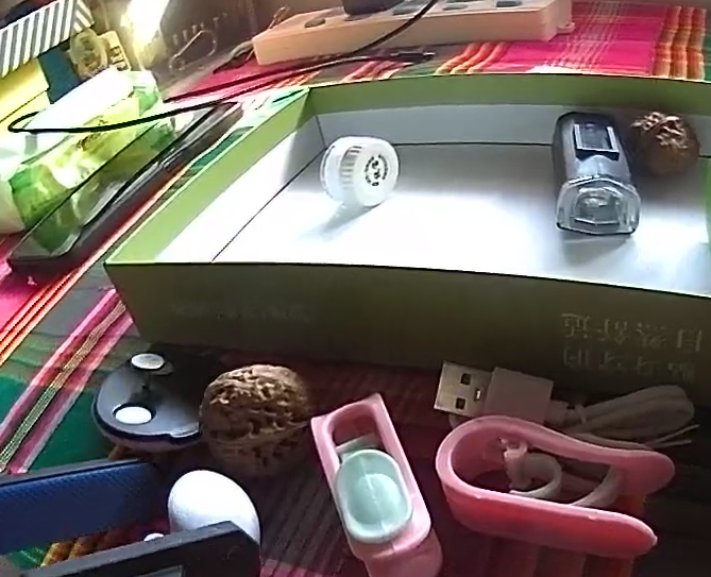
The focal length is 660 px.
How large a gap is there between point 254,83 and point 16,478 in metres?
0.42

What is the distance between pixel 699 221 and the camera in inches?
8.08

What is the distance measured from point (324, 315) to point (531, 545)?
0.08 m

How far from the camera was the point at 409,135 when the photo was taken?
0.989ft

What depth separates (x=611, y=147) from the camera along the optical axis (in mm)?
216

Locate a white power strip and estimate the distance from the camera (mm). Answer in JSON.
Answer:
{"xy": [424, 32], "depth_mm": 461}

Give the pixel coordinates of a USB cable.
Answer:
(532, 391)

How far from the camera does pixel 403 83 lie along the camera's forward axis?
0.29m

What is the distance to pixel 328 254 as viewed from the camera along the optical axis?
0.24 m

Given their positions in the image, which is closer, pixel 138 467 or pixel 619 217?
pixel 138 467

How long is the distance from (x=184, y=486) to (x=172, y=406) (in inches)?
1.49

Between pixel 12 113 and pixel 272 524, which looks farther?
pixel 12 113

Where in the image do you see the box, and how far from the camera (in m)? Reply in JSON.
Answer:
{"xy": [426, 322], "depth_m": 0.166}

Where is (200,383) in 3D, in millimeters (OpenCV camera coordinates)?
(-45, 25, 185)

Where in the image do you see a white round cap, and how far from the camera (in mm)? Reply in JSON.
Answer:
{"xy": [359, 170], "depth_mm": 251}

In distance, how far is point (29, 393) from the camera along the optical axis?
24.4 cm

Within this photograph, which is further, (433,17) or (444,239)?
(433,17)

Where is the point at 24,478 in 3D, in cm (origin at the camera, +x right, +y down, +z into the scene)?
(-8.4, 4.0, 14.3)

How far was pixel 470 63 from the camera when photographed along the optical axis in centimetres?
40.2

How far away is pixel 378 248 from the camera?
0.782 feet

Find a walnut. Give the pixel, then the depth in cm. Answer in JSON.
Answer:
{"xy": [662, 143], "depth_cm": 21.9}
